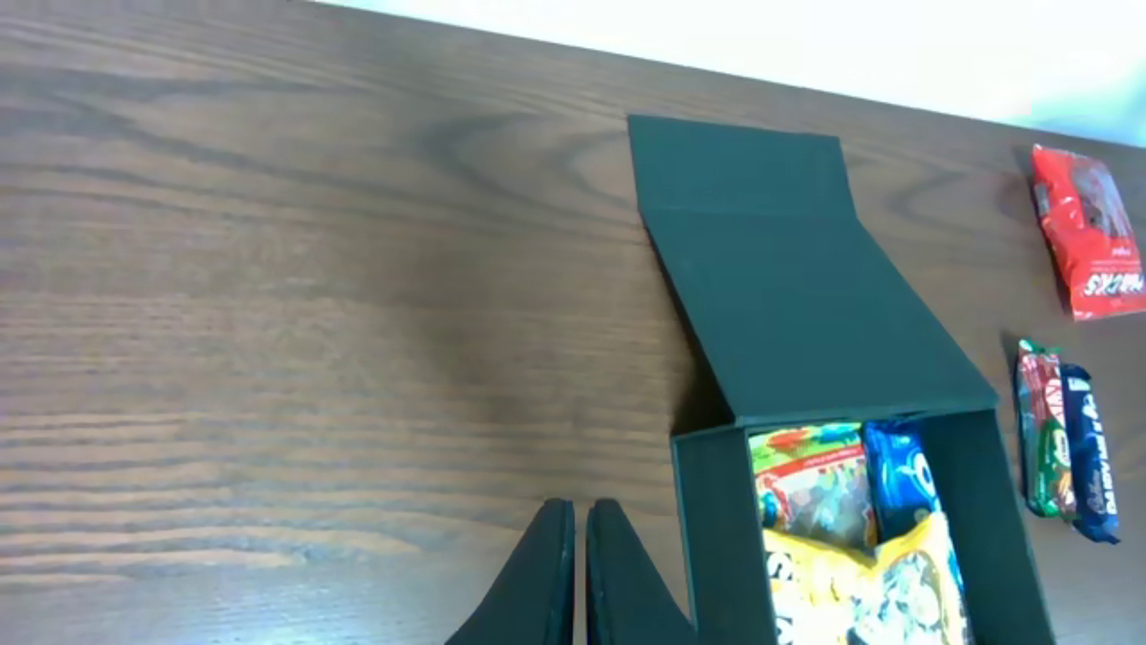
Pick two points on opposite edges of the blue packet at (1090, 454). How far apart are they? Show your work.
True size ≈ 13.7 cm
Endpoints: (1083, 370), (1097, 539)
Size in the image = √((1097 − 1083)² + (539 − 370)²) = 170 px
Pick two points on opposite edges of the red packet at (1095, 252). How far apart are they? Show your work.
True size ≈ 16.6 cm
Endpoints: (1059, 150), (1117, 314)
Size in the image = √((1117 − 1059)² + (314 − 150)²) = 174 px
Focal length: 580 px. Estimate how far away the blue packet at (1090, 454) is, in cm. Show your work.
Depth = focal length × true size ÷ size in the image = 580 × 13.7 ÷ 170 = 46.7 cm
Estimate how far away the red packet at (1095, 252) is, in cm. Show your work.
Depth = focal length × true size ÷ size in the image = 580 × 16.6 ÷ 174 = 55.3 cm
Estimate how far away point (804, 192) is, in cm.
47.4
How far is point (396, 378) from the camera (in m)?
0.34
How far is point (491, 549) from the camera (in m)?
0.33
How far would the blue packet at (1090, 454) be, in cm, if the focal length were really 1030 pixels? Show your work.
Depth = focal length × true size ÷ size in the image = 1030 × 13.7 ÷ 170 = 83.0 cm
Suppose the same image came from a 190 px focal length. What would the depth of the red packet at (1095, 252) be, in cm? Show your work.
Depth = focal length × true size ÷ size in the image = 190 × 16.6 ÷ 174 = 18.1 cm
